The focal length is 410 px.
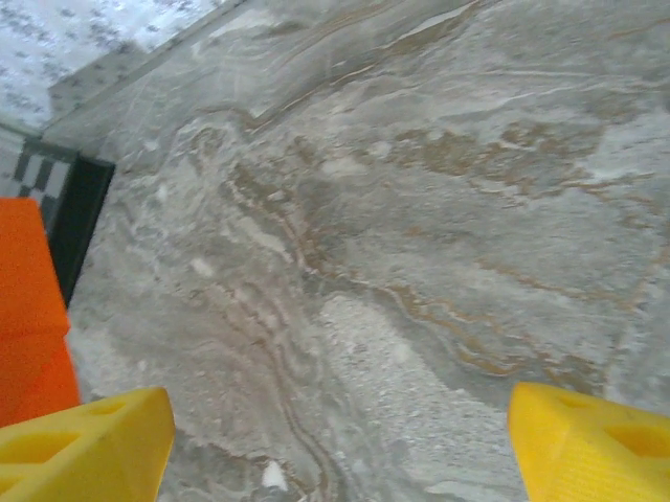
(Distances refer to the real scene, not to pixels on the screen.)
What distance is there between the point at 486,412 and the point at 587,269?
0.089 m

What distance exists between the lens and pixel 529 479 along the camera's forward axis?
0.282ft

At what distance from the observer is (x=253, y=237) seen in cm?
33.2

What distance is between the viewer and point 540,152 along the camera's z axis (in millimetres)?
223

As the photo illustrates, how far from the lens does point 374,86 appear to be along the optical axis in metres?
0.295

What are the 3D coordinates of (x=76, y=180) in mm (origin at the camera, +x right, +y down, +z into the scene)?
(-292, -80, 456)

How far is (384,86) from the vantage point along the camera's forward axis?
0.290m

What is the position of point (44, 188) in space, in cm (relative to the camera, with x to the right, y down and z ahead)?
(-34.8, -7.5, 48.2)

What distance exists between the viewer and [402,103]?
279 mm

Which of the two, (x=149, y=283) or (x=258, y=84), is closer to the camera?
(x=258, y=84)

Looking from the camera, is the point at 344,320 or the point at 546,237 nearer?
the point at 546,237

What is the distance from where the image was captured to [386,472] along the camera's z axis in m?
0.235

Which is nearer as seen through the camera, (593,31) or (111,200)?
(593,31)

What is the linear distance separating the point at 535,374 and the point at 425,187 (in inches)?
4.86

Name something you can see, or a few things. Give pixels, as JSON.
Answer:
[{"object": "orange paper", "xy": [31, 314]}]

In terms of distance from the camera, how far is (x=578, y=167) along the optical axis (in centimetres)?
21.1

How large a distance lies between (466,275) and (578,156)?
8.5 centimetres

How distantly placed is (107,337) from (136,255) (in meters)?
0.090
